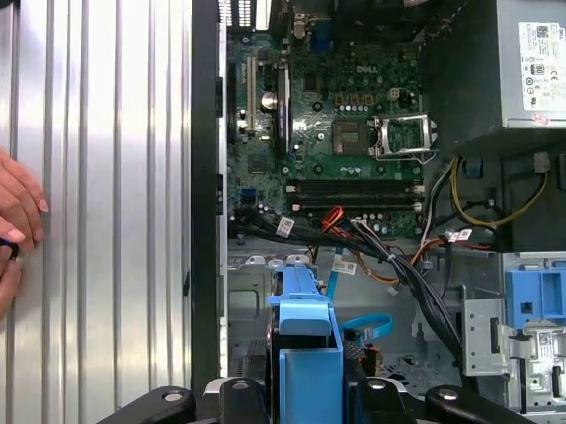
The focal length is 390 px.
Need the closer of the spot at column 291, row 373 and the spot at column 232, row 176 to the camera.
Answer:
the spot at column 291, row 373
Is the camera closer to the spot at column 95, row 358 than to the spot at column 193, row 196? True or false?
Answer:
false
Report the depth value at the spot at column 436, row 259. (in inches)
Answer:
around 17.3 in
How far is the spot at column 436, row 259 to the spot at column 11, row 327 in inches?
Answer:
around 19.3 in
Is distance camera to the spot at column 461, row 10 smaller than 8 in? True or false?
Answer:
false
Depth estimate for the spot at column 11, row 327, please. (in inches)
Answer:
around 17.4 in
